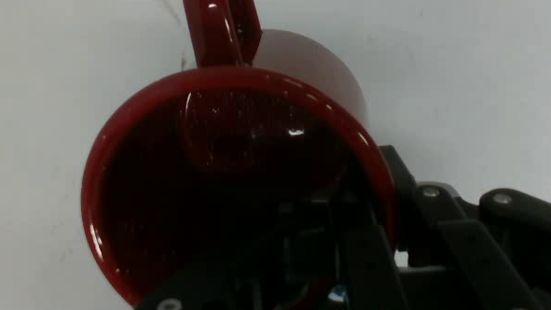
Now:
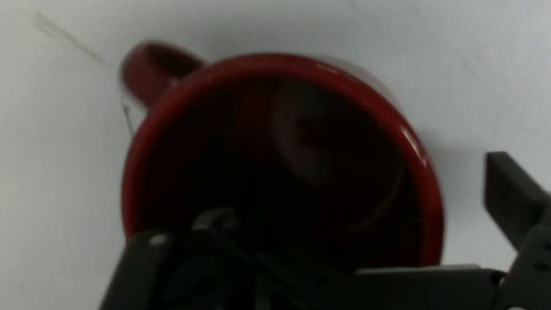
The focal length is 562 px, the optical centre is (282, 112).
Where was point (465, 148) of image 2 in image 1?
[417, 174]
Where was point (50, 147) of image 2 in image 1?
[120, 73]
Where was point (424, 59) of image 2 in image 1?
[409, 97]
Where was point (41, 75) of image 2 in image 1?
[134, 18]
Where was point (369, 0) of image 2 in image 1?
[384, 42]
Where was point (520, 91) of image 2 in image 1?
[470, 144]
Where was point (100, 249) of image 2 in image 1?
hidden
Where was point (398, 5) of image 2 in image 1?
[403, 52]
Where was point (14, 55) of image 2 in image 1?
out of view
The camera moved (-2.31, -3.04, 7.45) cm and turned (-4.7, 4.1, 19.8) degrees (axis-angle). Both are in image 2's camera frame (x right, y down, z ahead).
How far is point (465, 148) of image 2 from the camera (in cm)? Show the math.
In image 1: (417, 174)
Lens distortion: small
Corrected for the turn = (417, 174) rotated by (4.7, -4.1, -19.8) degrees = (380, 86)
Disparity in x = 380 − 465 = -85 px
Pixels from centre = 380 − 282 = 98 px
Depth = (focal length × move right − pixels from centre × move ahead) ÷ disparity = (562 × (-2.31) − 98 × 7.45) ÷ (-85) = (-1298.22 − 730.1) ÷ (-85) = -2028.32 ÷ (-85) = 23.9 cm
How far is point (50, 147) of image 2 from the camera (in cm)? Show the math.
In image 1: (120, 73)
Lens distortion: small
Corrected for the turn = (120, 73) rotated by (4.7, -4.1, -19.8) degrees = (63, 92)
Disparity in y = 92 − 147 = -55 px
Pixels from centre = 92 − 112 = -20 px
Depth = (focal length × move down − pixels from centre × move ahead) ÷ disparity = (562 × (-3.04) − (-20) × 7.45) ÷ (-55) = (-1708.48 − (-149)) ÷ (-55) = -1559.48 ÷ (-55) = 28.4 cm
